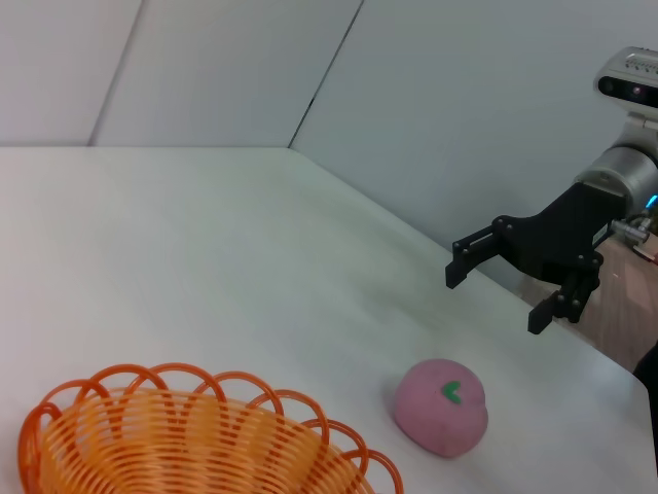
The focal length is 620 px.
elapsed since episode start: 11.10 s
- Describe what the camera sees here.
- A white tabletop with an orange woven basket in front, a pink rounded object with a green mark on it, and a black robot gripper reaching in from the right, with pale panels behind.
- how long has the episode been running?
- It has been running for 11.10 s.
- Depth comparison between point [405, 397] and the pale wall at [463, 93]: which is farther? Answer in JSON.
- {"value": "pale wall at [463, 93]"}
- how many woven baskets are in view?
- There is one woven basket.
